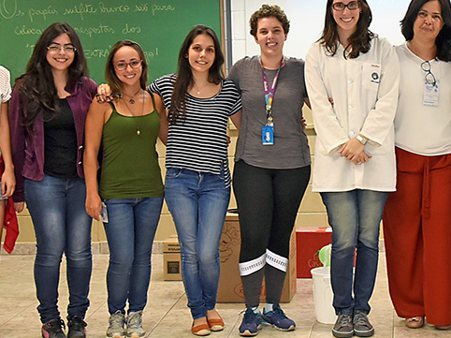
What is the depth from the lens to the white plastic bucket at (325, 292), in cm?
392.0
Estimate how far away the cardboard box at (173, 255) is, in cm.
496.5
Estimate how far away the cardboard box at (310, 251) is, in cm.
500.0
